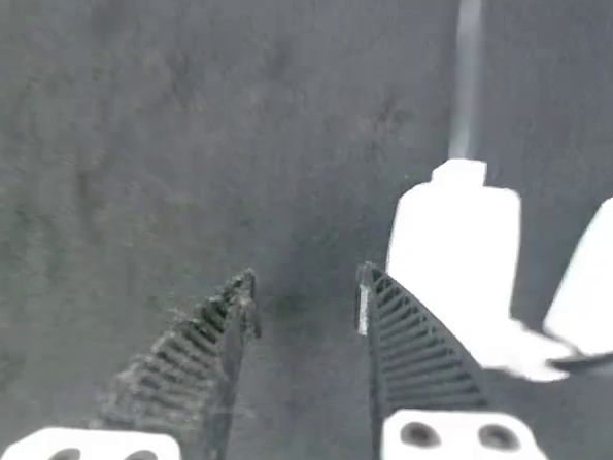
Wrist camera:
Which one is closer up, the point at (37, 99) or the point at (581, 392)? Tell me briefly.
The point at (37, 99) is nearer.
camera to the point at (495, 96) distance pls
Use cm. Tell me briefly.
Around 15cm.
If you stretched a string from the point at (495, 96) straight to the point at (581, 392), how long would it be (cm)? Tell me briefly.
Roughly 10cm.
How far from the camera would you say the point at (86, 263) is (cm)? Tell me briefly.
Depth: 14cm.
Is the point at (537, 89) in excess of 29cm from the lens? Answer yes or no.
no
